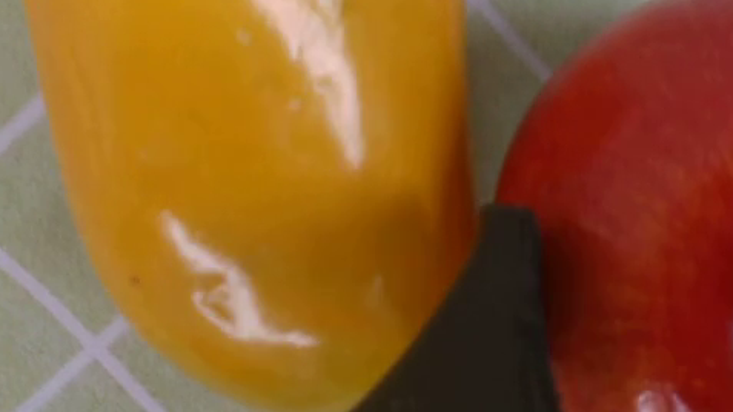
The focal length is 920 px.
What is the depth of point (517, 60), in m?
0.177
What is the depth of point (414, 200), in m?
0.130
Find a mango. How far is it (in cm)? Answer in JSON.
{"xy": [242, 42], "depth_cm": 12.2}
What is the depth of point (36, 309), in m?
0.177
